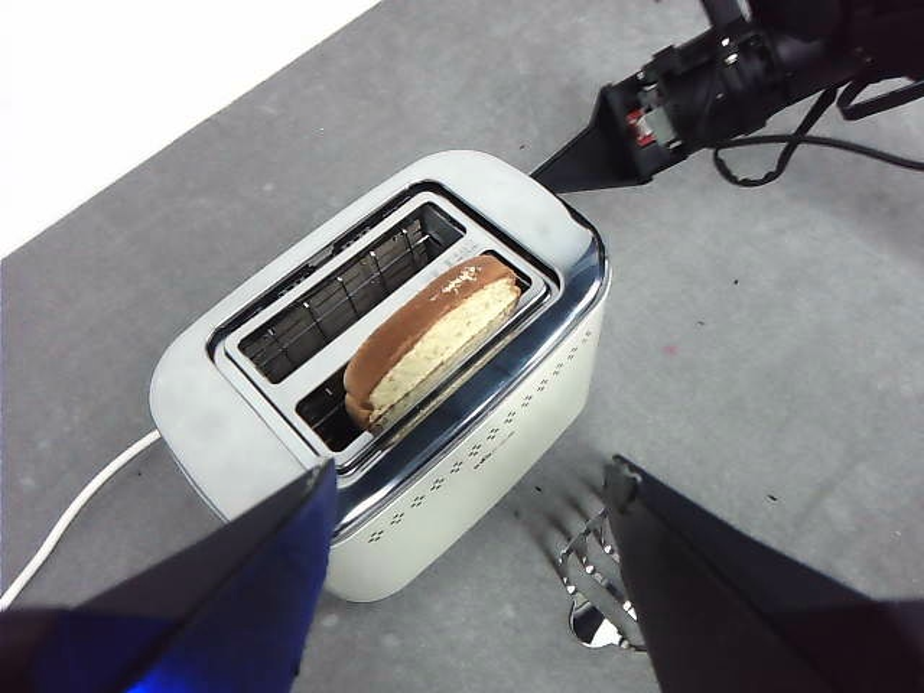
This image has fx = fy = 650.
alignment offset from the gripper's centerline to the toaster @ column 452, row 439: left by 0.010 metres, then down by 0.085 metres
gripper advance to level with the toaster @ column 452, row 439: 0.173 metres
